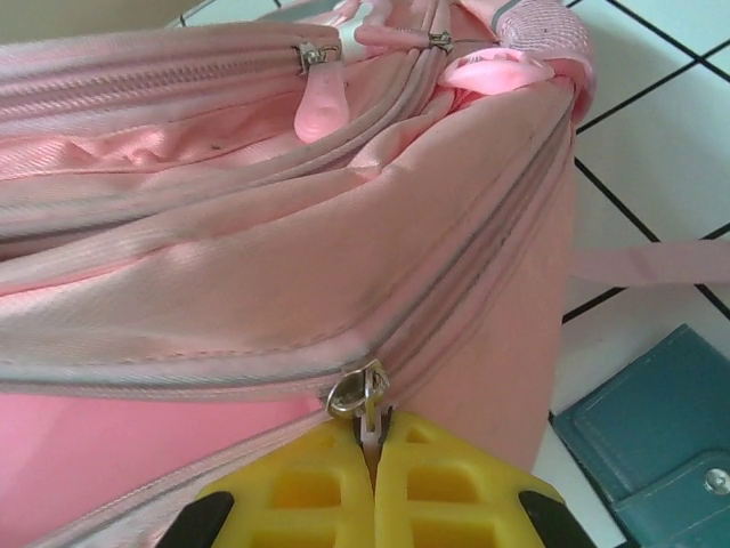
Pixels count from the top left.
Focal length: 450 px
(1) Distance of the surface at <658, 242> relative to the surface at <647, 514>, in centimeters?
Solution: 13.7 centimeters
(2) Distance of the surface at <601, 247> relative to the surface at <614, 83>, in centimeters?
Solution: 12.1 centimeters
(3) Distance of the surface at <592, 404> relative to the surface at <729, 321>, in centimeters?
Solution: 8.1 centimeters
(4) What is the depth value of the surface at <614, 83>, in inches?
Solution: 11.5 inches
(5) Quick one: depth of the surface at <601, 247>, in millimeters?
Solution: 252 millimeters
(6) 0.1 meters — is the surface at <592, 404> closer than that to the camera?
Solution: no
